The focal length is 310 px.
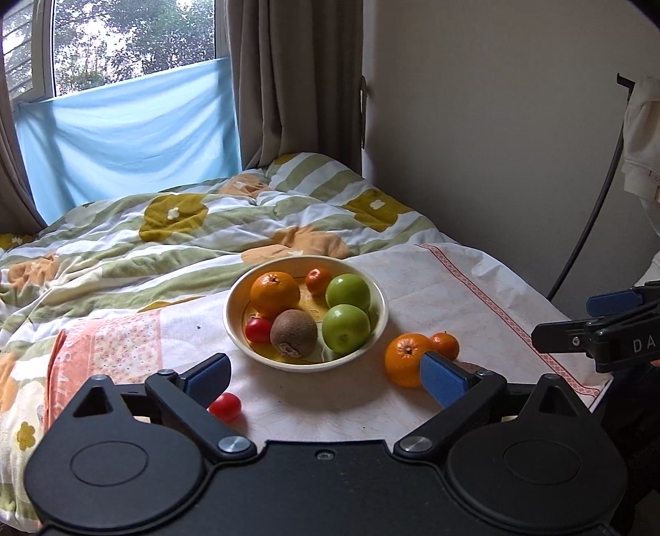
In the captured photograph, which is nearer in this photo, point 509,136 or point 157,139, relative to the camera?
point 509,136

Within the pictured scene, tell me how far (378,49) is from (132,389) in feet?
5.154

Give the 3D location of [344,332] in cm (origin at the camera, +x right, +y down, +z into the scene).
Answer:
(2.1, 4.9, 32.5)

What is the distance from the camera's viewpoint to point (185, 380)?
99mm

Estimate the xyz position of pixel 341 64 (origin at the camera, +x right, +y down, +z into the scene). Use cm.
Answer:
(8.4, -108.8, 122.1)

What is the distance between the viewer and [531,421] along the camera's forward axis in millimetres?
61

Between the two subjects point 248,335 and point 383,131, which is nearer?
point 248,335

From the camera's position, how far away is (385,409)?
0.300 metres

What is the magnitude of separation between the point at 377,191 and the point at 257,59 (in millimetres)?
765

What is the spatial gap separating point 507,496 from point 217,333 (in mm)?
382

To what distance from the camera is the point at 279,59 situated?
1001 mm

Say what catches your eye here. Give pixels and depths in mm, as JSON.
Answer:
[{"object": "cherry tomato", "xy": [225, 407], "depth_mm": 274}, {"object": "bowl", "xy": [374, 330], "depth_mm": 362}]

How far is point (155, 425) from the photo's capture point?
62mm

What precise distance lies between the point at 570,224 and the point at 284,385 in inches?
33.76

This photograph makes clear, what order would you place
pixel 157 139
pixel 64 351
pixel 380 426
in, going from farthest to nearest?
pixel 157 139 > pixel 64 351 > pixel 380 426

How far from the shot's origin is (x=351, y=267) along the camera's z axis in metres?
0.436

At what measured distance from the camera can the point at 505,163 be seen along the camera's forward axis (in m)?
0.800

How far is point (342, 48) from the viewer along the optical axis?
1163 mm
